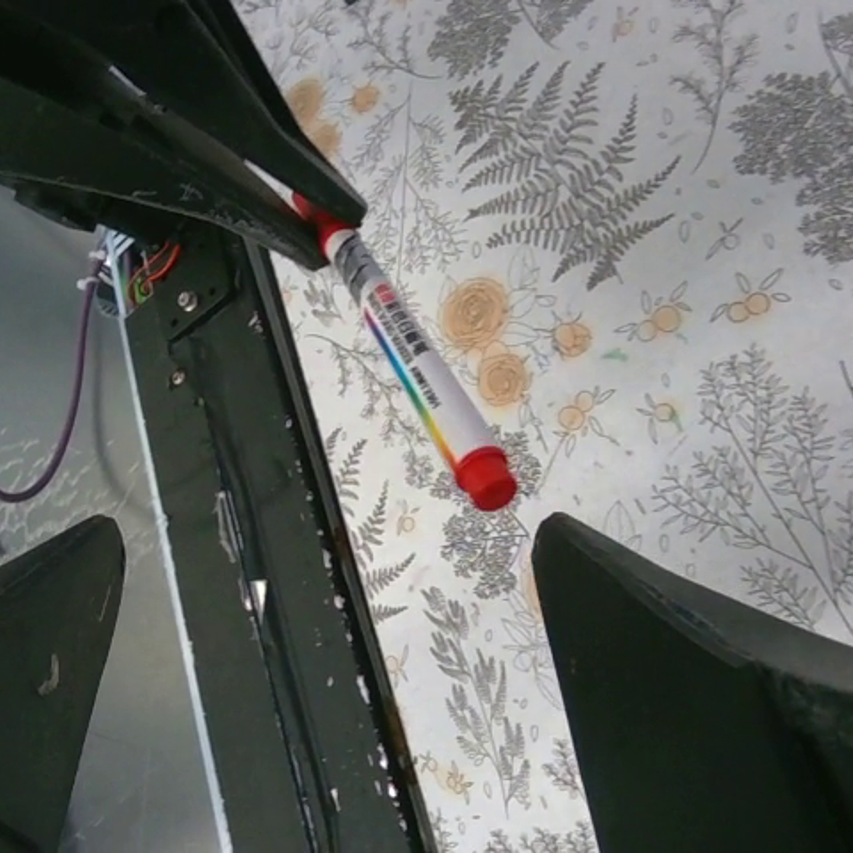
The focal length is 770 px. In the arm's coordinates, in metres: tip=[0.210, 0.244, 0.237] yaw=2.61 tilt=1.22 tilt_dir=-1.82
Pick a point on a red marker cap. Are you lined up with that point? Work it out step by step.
Red marker cap: at (484, 478)
Spot straight below the gripper: (661, 582)
Offset right in the image ≈ 0.032 m, ignoring height (the point only appears left of the landing spot because of the viewpoint)
Offset up in the image ≈ 0.007 m
Image right, in the arm's axes = (cos(yaw), sin(yaw)) = (cos(2.61), sin(2.61)) = (-0.862, 0.507)
Image up, in the arm's axes = (-sin(yaw), cos(yaw)) = (-0.507, -0.862)
Move = offset right × image right + offset up × image up = 0.032 × (-0.862, 0.507) + 0.007 × (-0.507, -0.862) = (-0.031, 0.010) m
Target = tip + move = (0.210, 0.244) + (-0.031, 0.010) = (0.179, 0.254) m
Length of the move = √((-0.031)² + 0.010²) = 0.033 m
Lined up (within 0.02 m)? 0.033 ≥ 0.02, so no
